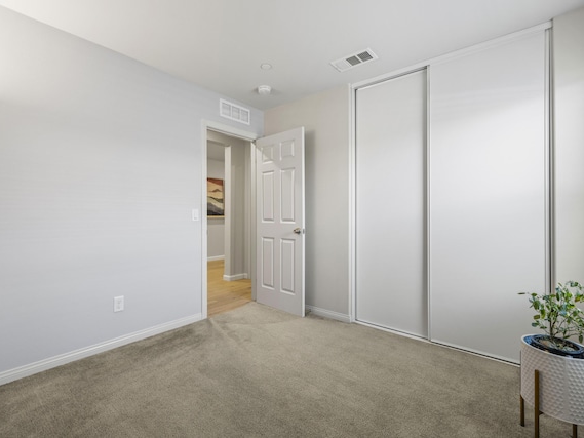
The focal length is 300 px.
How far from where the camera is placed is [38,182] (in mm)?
2067

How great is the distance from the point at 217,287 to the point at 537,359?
3.93 meters

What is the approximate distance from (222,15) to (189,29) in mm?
308

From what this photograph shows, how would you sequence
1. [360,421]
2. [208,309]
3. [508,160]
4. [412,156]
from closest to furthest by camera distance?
[360,421] → [508,160] → [412,156] → [208,309]

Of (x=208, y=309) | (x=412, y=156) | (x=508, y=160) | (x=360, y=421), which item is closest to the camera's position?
(x=360, y=421)

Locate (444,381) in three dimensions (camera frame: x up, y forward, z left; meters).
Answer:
(-1.10, 2.05, -1.03)

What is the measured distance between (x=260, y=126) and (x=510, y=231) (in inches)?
113

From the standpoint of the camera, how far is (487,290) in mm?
2386

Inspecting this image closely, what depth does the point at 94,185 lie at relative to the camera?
2.35 metres

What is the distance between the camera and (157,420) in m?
1.62

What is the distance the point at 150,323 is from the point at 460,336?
2712mm

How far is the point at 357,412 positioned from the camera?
1703 millimetres

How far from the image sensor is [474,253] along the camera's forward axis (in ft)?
8.01

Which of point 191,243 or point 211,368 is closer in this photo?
point 211,368

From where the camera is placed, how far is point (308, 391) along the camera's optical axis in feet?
6.23

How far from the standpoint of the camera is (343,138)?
3.17 m

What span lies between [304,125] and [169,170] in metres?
1.59

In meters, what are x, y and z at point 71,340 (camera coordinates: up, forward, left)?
(-0.92, 2.22, 1.68)

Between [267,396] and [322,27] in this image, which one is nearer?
[267,396]

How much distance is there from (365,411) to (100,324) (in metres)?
2.10

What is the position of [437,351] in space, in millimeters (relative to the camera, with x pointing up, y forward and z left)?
(-1092, 2486, -1198)

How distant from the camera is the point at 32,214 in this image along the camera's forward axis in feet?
6.68

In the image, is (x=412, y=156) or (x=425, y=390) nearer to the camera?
(x=425, y=390)
